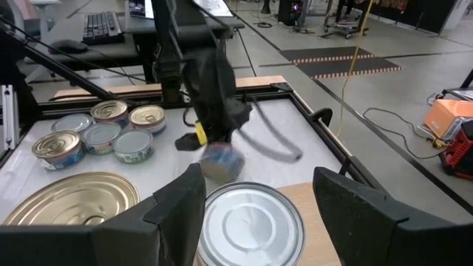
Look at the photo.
**side-to-side offset of the gold lid at [83, 199] from fingertips**
12.5 centimetres left

**How far ahead of the fingertips is the gold lid at [83, 199], measured along the gripper's pointing direction?**
about 5.1 centimetres

